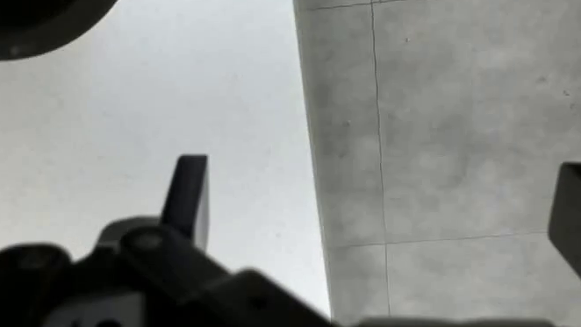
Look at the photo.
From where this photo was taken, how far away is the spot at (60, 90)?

0.413 m.

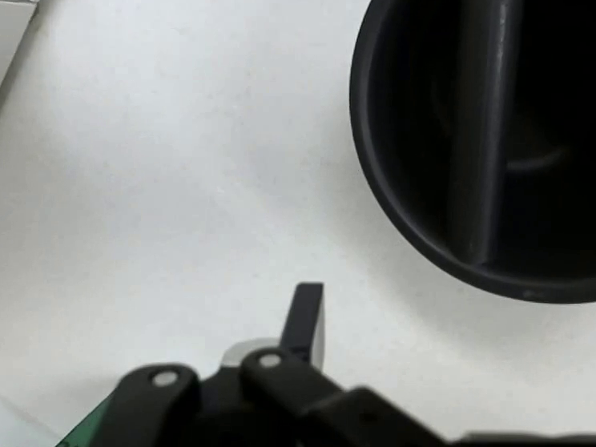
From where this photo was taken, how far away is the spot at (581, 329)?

0.415 m.

